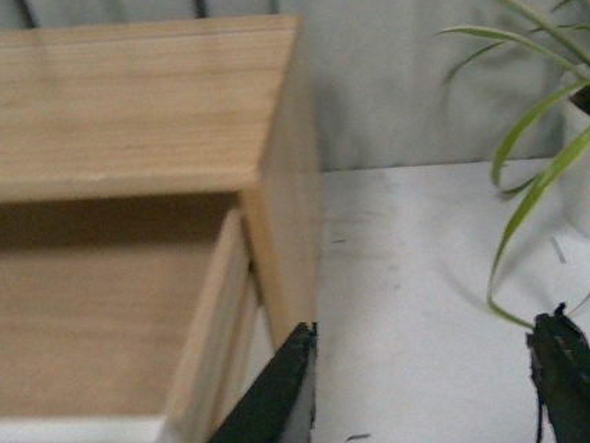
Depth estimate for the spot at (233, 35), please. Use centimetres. Around 44.6 centimetres.
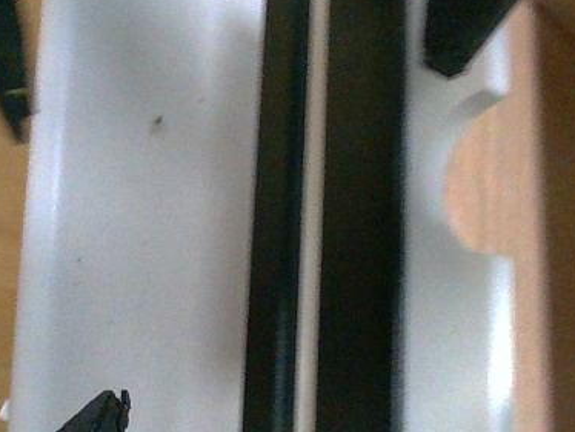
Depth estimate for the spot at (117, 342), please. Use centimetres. Around 28.1 centimetres.
